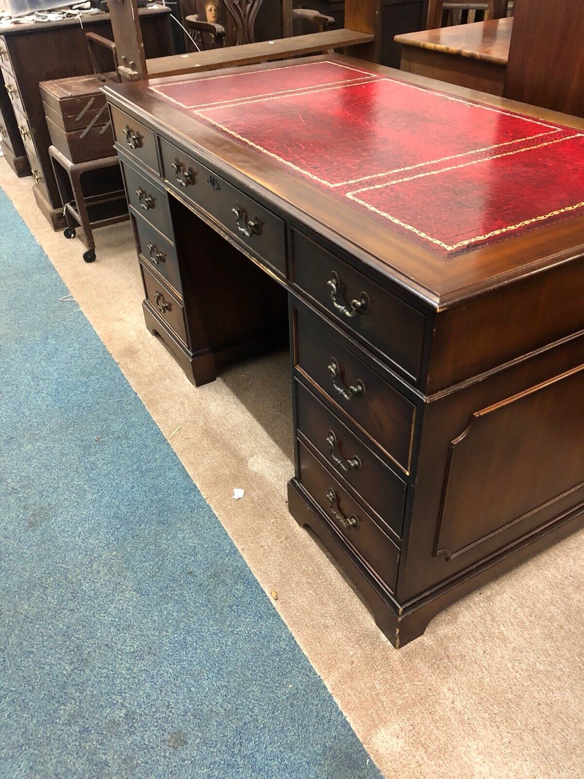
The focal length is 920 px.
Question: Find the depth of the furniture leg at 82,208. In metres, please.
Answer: 3.108 metres

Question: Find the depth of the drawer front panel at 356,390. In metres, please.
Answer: 1.768 metres

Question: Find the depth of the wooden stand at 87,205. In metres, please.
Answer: 3.335 metres

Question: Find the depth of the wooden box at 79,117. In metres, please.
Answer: 2.976 metres

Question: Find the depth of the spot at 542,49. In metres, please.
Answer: 2.053 metres

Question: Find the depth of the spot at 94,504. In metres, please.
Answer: 2.217 metres

